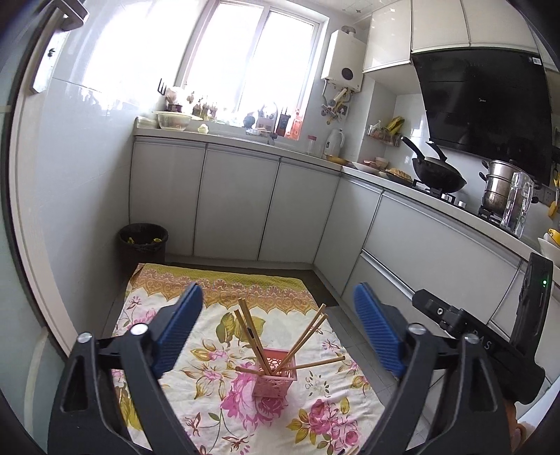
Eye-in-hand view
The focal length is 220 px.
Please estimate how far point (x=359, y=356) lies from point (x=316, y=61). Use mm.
Just about 2147mm.

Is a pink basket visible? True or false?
True

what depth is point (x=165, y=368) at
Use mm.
Looks like 66mm.

